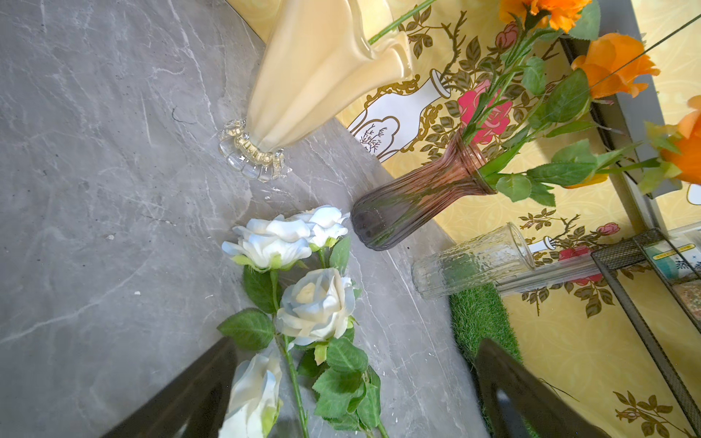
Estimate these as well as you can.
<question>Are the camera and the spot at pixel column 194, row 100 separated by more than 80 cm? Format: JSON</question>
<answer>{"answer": false}</answer>
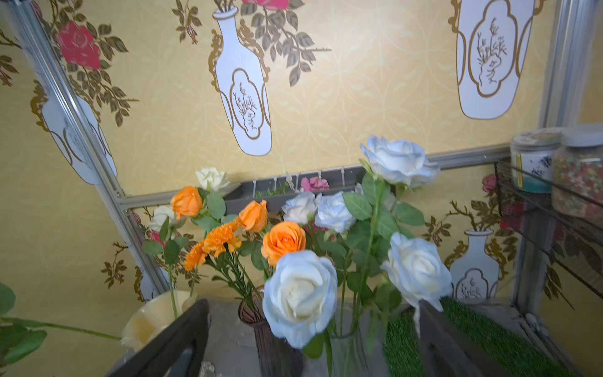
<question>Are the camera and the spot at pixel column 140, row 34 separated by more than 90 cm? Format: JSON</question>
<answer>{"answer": false}</answer>
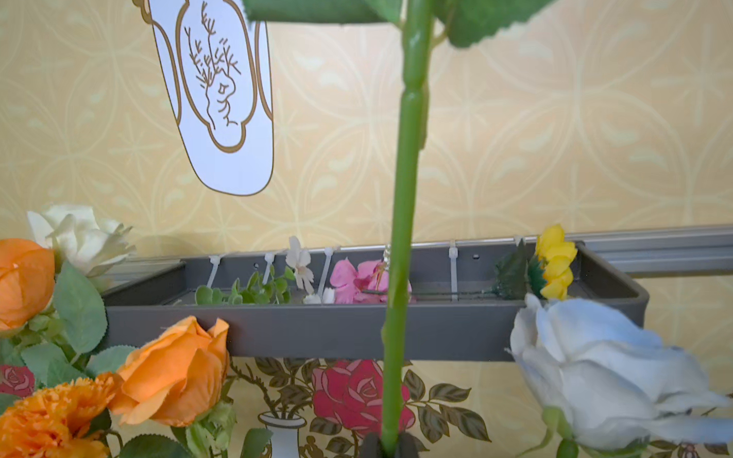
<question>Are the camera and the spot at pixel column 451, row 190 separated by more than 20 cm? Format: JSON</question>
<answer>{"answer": true}</answer>
